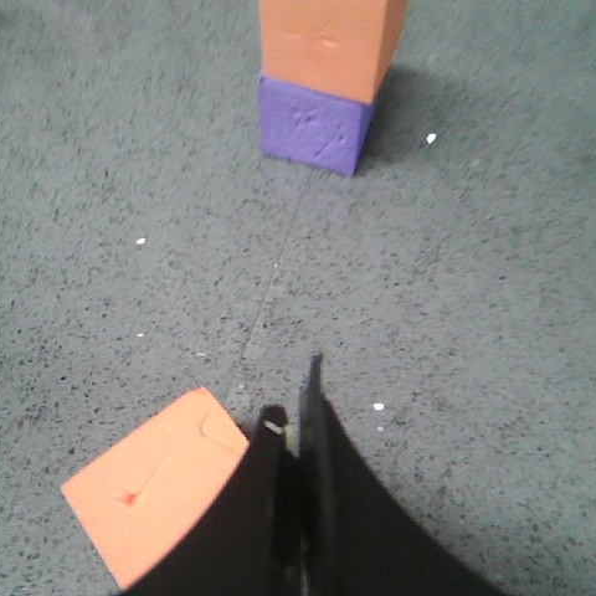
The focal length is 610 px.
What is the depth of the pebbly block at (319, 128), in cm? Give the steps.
True span: about 6.1 cm
Edge pixels: (261, 114), (364, 140)
Apparent span = sqrt((364 - 261)^2 + (140 - 114)^2) = 106 px
Depth = focal length * true span / apparent span = 610 * 6.1 / 106 = 35.1 cm
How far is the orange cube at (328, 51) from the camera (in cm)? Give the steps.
True span: about 6.6 cm
Edge pixels: (263, 51), (394, 51)
Apparent span = 394 - 263 = 131 px
Depth = focal length * true span / apparent span = 610 * 6.6 / 131 = 30.7 cm
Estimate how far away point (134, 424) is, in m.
0.30
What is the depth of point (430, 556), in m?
0.07
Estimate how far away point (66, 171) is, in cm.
37.6
